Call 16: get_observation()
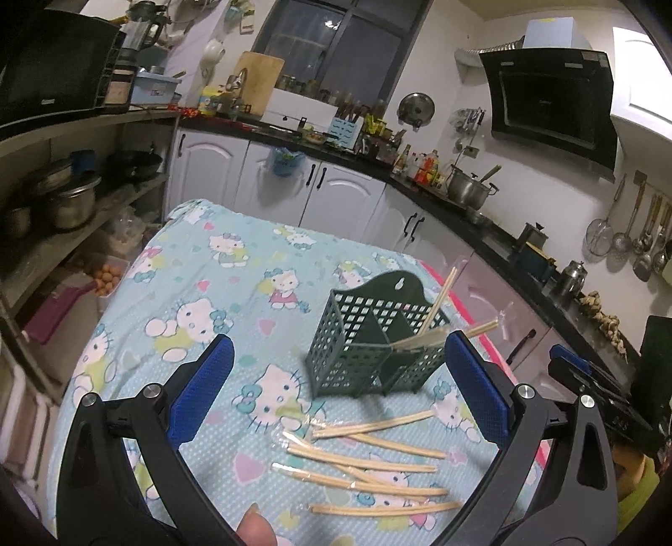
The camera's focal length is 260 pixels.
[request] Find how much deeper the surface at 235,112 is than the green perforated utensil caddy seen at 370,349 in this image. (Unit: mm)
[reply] 1137 millimetres
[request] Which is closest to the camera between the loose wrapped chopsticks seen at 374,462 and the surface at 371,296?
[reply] the loose wrapped chopsticks seen at 374,462
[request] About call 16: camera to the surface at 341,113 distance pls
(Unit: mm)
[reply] 1690 millimetres
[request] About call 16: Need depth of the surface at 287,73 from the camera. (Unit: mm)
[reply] 1528 millimetres
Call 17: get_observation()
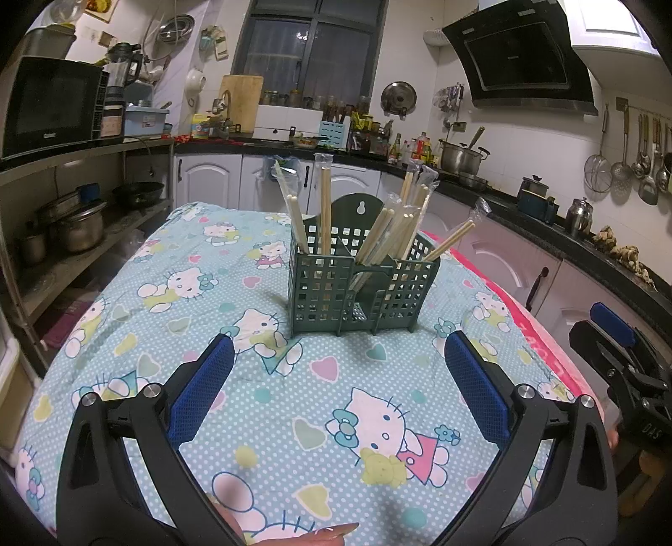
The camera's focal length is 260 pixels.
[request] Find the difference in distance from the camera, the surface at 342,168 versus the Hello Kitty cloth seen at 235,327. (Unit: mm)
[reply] 1145 millimetres
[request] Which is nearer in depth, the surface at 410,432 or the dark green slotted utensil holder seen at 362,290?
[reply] the surface at 410,432
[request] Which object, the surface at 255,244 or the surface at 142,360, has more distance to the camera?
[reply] the surface at 255,244
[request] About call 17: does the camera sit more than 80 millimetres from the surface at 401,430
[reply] yes
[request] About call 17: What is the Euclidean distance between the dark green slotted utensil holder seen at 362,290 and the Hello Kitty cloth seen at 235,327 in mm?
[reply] 159 millimetres
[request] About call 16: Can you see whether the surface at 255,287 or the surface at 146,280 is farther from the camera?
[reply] the surface at 255,287
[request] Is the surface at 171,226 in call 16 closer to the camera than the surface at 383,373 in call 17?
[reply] no
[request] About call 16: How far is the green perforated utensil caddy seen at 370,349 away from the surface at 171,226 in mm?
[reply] 492 millimetres
